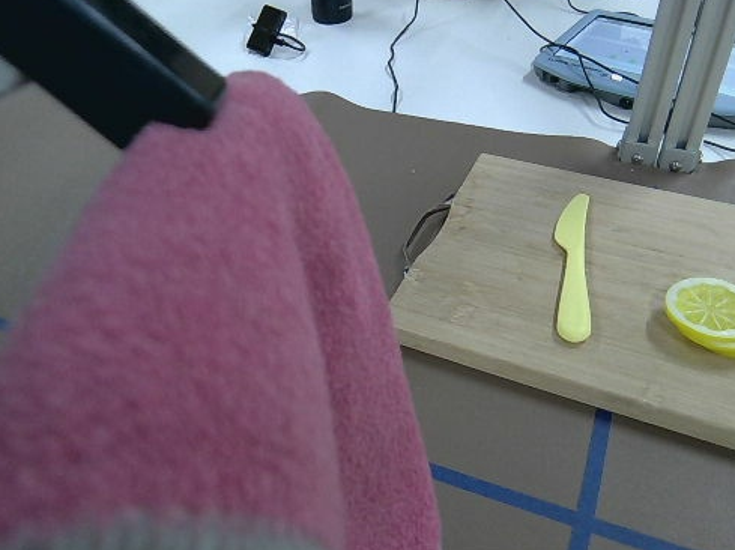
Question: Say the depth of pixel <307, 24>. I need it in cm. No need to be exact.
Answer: Roughly 122 cm.

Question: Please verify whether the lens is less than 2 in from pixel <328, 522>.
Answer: Nope.

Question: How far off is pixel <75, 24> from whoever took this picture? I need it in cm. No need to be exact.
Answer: Roughly 14 cm.

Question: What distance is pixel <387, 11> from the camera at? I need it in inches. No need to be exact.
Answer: Roughly 49 in.

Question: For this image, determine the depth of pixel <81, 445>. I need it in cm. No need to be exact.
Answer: Roughly 10 cm.

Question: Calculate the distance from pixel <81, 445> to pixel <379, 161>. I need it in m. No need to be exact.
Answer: Roughly 0.59 m.

